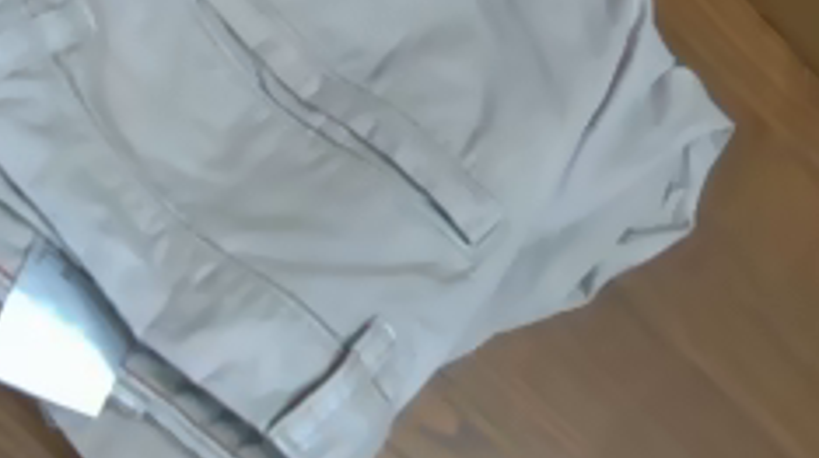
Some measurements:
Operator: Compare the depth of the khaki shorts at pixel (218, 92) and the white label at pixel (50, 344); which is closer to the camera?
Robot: The nearer one is the white label.
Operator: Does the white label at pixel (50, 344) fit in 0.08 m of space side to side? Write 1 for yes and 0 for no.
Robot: 1
